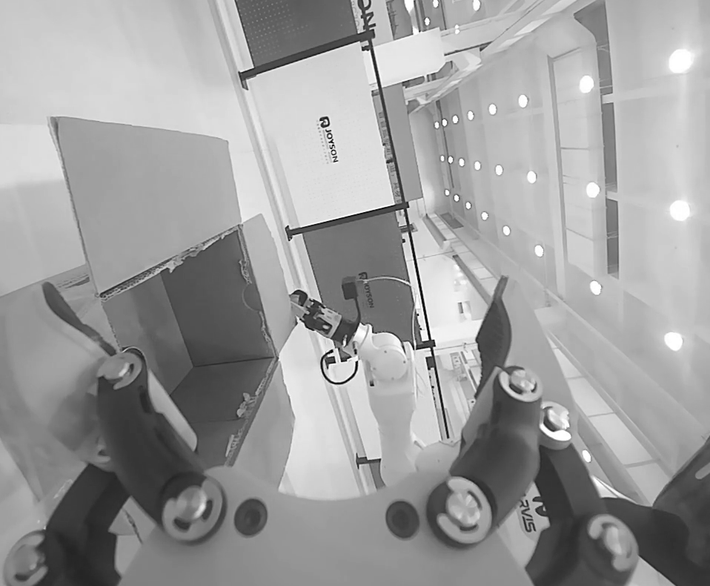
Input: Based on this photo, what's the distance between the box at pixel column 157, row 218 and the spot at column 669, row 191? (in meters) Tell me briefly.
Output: They're about 5.75 metres apart.
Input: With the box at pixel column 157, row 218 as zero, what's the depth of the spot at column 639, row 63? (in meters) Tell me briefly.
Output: Roughly 3.87 metres farther from the camera.
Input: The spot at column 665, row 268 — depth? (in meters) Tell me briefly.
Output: 4.58 metres, roughly.
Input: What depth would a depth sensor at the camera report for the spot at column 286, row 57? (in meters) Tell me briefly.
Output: 2.71 metres.
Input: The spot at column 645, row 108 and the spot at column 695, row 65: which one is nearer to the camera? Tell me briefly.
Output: Pretty sure it's the spot at column 695, row 65.
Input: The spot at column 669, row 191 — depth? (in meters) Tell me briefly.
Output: About 4.27 metres.
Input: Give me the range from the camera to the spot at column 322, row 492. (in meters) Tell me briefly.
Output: Depth: 3.11 metres.
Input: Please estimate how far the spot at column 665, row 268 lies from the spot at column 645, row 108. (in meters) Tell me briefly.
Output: Best guess: 2.02 metres.
